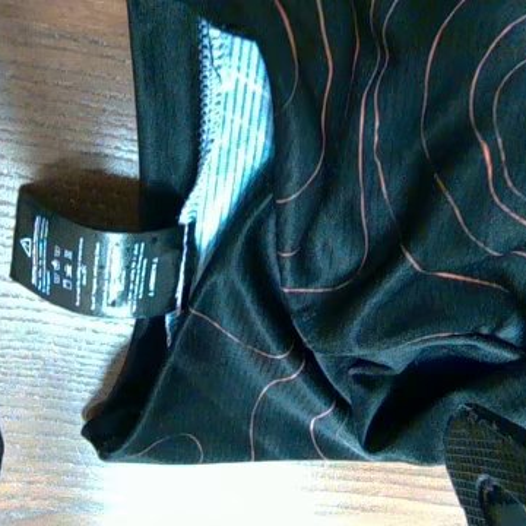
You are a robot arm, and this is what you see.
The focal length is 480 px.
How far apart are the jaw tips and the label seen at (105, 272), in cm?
About 5.5 centimetres from the label seen at (105, 272).
